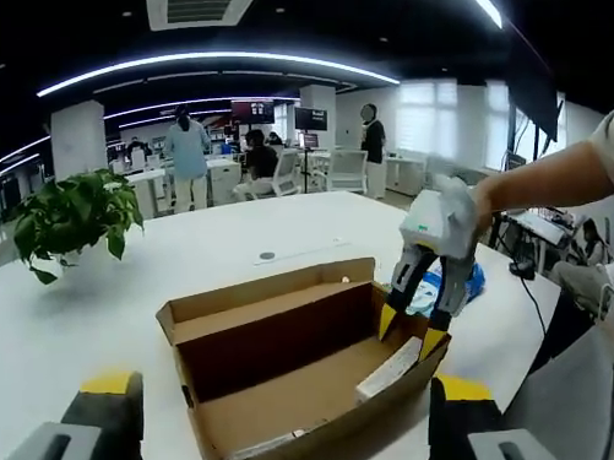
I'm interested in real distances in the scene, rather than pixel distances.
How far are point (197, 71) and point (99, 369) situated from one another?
5341 mm

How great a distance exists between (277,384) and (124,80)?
550.4 cm

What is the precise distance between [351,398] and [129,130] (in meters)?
6.95

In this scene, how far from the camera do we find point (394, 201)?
4151 millimetres

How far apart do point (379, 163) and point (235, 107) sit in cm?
212.3

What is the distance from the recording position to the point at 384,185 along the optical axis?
408.2 centimetres

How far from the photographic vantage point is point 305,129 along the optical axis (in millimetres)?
3573

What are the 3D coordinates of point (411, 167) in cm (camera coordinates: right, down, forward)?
(193.4, -118.8, 444.1)

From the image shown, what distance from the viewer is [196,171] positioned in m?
2.54

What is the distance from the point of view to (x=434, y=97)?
4075 mm

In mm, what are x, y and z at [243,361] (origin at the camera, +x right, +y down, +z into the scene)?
(-79, 164, 288)

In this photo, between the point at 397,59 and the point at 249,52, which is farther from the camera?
the point at 397,59

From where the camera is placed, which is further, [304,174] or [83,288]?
[304,174]

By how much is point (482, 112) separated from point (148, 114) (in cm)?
707.9

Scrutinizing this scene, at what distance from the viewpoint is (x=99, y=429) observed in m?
0.04

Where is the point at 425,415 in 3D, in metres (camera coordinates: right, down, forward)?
(0.156, 0.223, 0.236)

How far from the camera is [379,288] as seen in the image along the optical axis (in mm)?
360

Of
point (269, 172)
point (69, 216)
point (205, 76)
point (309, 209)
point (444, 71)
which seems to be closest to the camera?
point (69, 216)

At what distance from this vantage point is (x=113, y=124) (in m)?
4.62

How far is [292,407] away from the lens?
256 millimetres

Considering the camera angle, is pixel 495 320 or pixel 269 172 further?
pixel 269 172

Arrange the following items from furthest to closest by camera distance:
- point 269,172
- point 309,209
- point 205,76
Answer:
1. point 205,76
2. point 269,172
3. point 309,209

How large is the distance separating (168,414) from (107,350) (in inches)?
7.32
